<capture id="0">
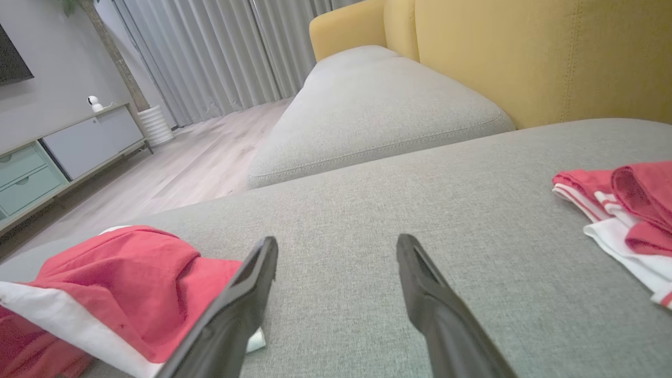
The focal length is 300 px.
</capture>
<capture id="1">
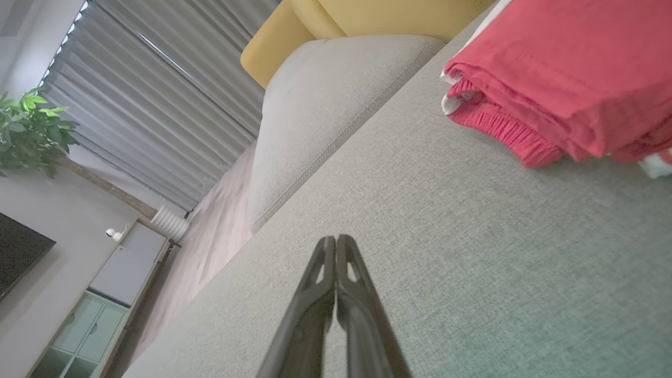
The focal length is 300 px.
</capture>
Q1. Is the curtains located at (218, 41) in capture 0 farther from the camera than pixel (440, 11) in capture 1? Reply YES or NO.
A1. YES

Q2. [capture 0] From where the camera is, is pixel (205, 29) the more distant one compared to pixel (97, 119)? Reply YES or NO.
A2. YES

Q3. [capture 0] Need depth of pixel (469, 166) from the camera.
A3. 0.32 m

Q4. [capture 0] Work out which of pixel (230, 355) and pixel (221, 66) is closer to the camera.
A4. pixel (230, 355)

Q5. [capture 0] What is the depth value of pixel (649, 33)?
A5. 0.41 m

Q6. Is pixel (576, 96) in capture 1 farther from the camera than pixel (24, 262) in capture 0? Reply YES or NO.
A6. NO

